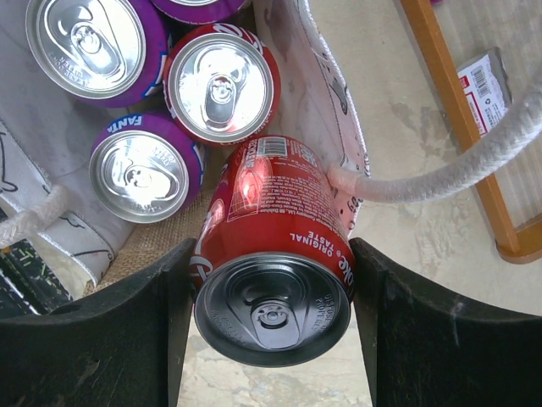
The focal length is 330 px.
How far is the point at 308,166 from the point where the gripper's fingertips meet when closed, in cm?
3.9

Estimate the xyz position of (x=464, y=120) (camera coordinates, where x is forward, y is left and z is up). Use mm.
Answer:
(283, -161, 75)

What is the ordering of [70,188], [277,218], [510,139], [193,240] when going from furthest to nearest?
[70,188]
[193,240]
[277,218]
[510,139]

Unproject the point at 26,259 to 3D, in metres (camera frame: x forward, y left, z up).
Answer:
(0.337, 0.257, -0.053)

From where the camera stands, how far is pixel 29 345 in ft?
0.16

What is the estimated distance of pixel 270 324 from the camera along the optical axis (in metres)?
0.12

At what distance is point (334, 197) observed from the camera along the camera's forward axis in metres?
0.16

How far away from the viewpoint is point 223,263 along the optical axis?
10.7 centimetres

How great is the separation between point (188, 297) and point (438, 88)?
0.907 ft

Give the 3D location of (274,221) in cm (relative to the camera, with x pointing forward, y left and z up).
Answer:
(11.5, 0.1, -0.5)

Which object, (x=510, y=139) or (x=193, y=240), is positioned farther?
(x=193, y=240)

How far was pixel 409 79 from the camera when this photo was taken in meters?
0.29

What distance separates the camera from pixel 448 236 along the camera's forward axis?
1.180 ft

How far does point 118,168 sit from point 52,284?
9.86 inches

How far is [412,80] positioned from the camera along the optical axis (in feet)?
0.96

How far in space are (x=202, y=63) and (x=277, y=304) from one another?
12.4cm

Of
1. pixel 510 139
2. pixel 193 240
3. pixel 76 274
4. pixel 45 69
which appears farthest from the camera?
pixel 76 274

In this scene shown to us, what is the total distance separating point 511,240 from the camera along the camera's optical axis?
334mm

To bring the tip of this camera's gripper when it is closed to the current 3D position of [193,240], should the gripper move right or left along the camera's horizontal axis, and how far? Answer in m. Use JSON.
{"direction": "left", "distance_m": 0.033}

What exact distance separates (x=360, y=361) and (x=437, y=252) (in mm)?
170

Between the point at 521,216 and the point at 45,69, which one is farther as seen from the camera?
the point at 521,216

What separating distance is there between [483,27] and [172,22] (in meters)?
0.26

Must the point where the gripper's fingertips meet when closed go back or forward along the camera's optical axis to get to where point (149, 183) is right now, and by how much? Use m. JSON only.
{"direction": "forward", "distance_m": 0.037}

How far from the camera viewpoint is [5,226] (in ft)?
0.47

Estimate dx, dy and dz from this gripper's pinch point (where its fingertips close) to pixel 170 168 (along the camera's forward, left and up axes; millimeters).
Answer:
(35, 58, 38)

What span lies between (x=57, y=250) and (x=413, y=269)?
37.1 cm

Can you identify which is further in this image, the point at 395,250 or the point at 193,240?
the point at 395,250
